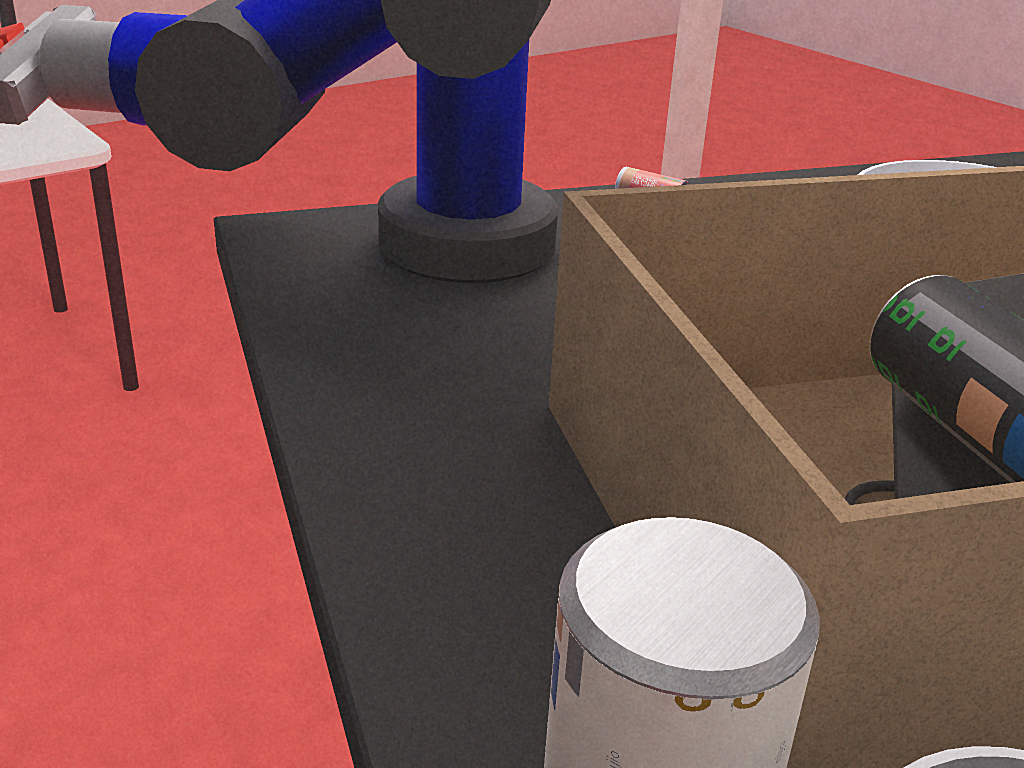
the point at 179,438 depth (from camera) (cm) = 192.4
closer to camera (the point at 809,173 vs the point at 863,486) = point at 863,486
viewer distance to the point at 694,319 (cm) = 57.5
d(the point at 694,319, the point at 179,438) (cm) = 151.2
